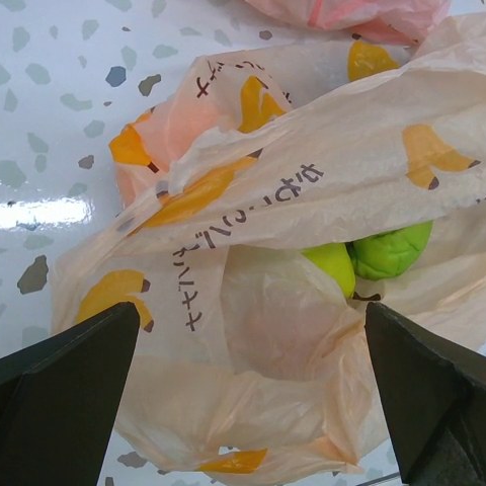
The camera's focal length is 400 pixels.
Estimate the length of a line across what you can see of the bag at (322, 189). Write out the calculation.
Real span ≈ 24.2 cm
Edge pixels: (300, 46), (364, 453)
Apparent span = √((364 - 300)² + (453 - 46)²) = 412 px
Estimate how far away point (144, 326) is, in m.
0.19
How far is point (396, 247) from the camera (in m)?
0.26
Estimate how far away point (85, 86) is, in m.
0.27
